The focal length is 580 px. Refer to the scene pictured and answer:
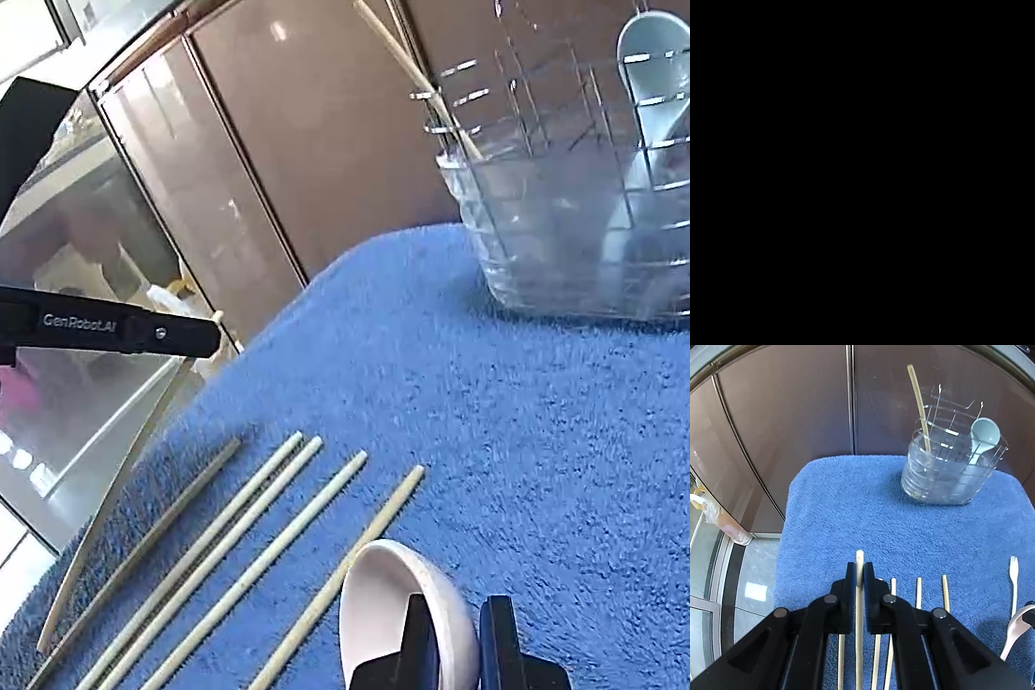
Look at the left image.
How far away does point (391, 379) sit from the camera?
31.5 centimetres

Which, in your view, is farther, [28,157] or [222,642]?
[222,642]

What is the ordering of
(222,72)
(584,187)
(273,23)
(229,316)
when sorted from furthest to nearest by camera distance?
(229,316) > (222,72) > (273,23) > (584,187)

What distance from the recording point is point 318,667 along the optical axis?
18.6 centimetres

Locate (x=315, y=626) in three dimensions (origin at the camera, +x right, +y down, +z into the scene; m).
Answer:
(-0.014, 0.106, 0.202)

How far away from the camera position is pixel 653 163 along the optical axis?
0.208 metres

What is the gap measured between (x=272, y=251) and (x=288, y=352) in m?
0.311

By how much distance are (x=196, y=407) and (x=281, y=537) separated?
175 mm

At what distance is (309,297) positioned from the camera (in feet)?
1.513

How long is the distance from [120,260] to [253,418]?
180.0 centimetres

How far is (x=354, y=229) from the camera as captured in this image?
56.7cm

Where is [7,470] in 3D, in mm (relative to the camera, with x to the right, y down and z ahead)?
(-586, 175, 852)

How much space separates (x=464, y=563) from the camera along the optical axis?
19.6 centimetres

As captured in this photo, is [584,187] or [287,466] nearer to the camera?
[584,187]

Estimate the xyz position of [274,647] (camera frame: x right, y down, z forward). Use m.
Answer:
(-0.032, 0.115, 0.202)

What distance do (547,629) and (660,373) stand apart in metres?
0.131

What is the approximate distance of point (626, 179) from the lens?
0.219 meters

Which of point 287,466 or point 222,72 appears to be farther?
point 222,72

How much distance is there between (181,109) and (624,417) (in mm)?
591

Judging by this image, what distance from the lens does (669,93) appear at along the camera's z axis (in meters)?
0.188

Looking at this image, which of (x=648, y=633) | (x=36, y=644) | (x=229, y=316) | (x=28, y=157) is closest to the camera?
(x=648, y=633)

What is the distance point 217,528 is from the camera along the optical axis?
27.4 centimetres

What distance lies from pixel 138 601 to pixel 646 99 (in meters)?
0.324
